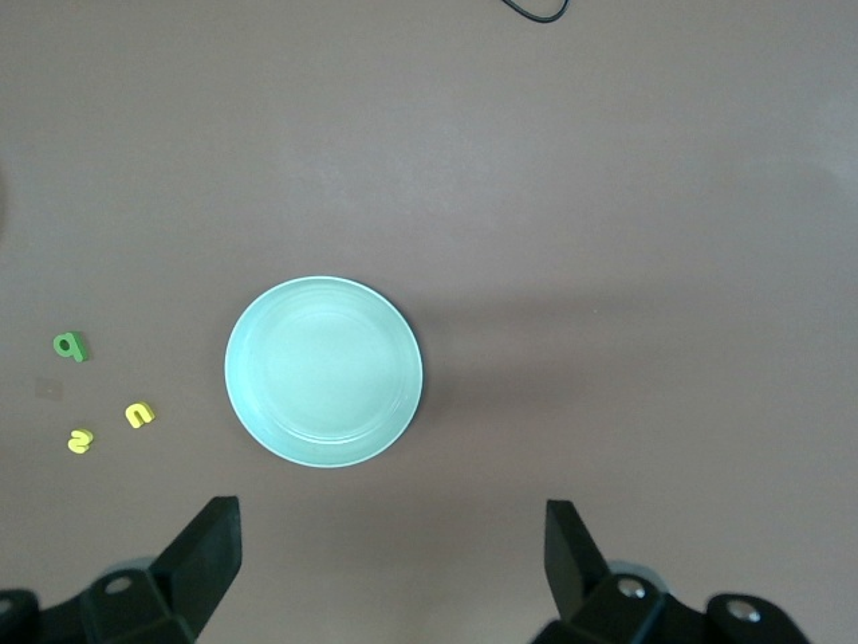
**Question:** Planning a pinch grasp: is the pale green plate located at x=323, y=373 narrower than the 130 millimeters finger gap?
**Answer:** Nope

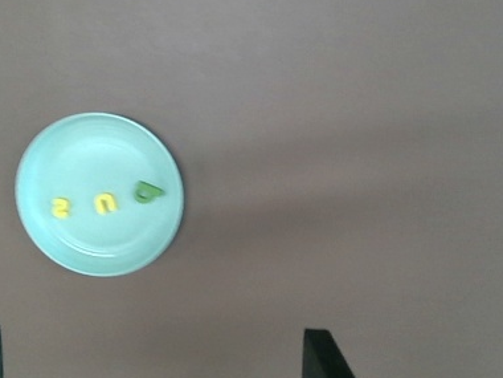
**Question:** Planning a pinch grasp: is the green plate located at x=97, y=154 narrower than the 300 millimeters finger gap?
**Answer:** Yep

